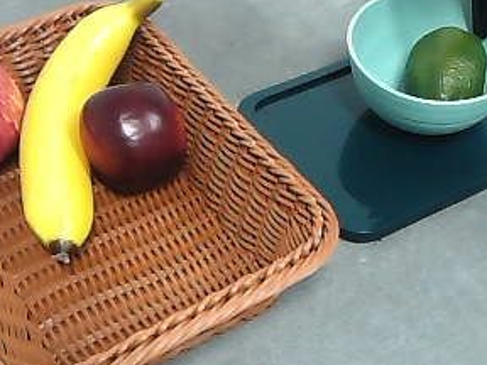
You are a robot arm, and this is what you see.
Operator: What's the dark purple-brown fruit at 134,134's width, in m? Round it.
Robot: Best guess: 0.06m.
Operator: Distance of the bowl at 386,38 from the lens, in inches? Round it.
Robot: Maybe 22in.
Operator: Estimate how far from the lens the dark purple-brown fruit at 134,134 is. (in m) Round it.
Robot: The dark purple-brown fruit at 134,134 sits about 0.46m away.
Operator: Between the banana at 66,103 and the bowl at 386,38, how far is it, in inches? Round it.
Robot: Straight line: 9in.
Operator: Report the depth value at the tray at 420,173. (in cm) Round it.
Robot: 52cm.
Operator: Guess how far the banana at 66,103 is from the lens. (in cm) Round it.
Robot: Somewhere near 49cm.
